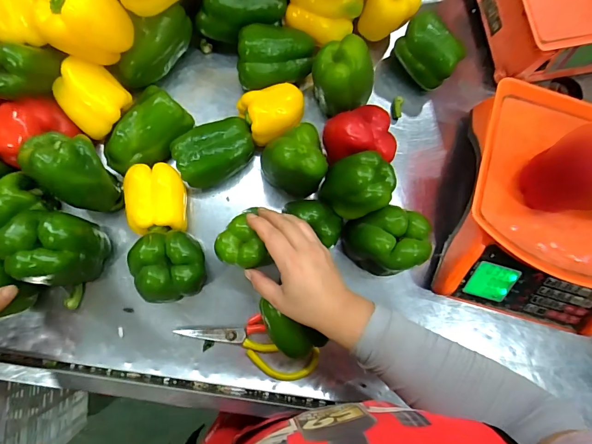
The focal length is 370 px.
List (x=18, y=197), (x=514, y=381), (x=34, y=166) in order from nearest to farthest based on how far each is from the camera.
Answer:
(x=514, y=381), (x=34, y=166), (x=18, y=197)

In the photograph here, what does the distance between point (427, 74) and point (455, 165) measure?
14.7cm

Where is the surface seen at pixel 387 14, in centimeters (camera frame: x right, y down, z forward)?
(12.7, -28.6, 50.4)

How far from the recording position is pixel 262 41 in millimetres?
472

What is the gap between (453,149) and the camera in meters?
0.586

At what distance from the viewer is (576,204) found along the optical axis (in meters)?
0.413

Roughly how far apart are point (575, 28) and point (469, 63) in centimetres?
14.2

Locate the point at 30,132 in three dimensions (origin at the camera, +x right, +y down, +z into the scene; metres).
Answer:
(-0.315, -0.106, 0.432)

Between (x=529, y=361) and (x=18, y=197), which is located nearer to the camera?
(x=18, y=197)

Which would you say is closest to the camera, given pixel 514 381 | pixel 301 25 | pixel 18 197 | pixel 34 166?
pixel 514 381

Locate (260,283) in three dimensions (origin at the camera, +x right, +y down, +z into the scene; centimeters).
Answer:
(-3.9, 6.8, 40.7)

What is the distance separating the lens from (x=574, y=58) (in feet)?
1.784

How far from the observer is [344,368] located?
1.655ft

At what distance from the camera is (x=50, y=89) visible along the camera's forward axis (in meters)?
0.434

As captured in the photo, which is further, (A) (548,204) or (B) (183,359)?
(B) (183,359)

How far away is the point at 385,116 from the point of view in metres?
0.455

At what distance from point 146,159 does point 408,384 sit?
411 mm

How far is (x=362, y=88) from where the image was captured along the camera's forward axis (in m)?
0.491

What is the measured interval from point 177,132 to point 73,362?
0.328m

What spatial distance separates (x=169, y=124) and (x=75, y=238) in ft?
0.590

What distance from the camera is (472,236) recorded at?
0.473 meters

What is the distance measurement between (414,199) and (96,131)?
45.2 cm

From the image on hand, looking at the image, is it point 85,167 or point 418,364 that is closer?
point 418,364
